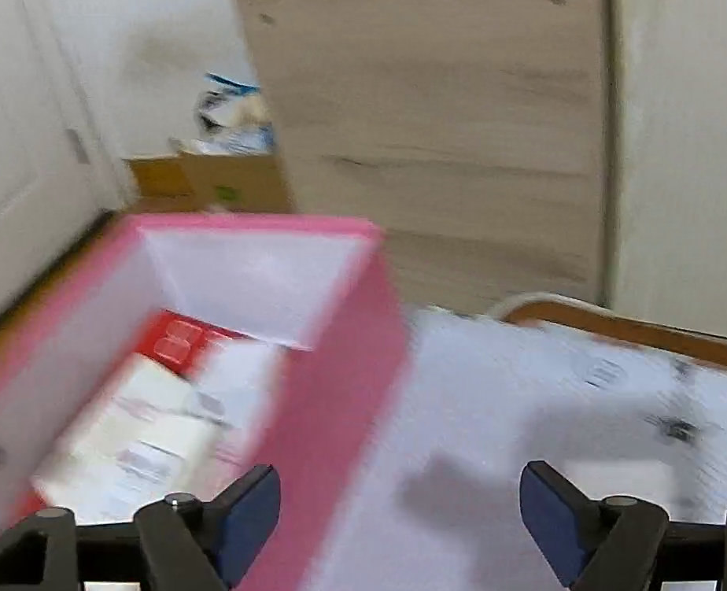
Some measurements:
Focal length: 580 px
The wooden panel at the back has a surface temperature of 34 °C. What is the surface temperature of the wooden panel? 34 °C
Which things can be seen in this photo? There is an open box holding some packets, a pale patterned surface, a wooden panel, a cardboard box, a white door and two gripper fingers.
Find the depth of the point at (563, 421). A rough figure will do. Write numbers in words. Three hundred twenty-nine millimetres
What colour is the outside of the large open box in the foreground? The outside of the box is pink.
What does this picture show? A blurry view past two dark gripper fingers shows an open box with items inside on a pale patterned surface, with a wooden panel and a cardboard box behind.
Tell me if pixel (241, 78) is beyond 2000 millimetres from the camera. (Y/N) N
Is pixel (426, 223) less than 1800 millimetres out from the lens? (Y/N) Y
